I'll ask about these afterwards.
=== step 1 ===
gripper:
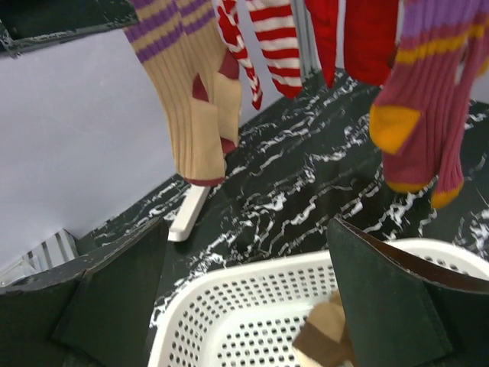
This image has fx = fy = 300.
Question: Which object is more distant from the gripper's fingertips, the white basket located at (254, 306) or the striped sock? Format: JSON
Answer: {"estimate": "striped sock"}

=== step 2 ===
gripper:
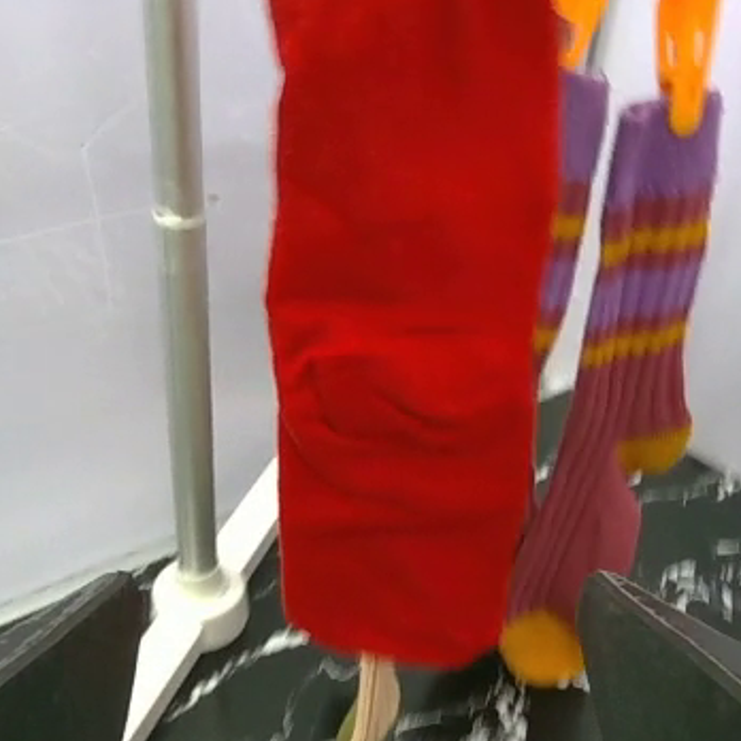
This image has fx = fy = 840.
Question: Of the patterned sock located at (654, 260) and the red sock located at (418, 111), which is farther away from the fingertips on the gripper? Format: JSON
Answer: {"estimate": "patterned sock"}

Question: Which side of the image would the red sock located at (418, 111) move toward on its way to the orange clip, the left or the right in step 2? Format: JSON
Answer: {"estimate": "right"}

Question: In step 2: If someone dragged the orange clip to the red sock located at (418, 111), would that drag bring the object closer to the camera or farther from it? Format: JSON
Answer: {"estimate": "closer"}

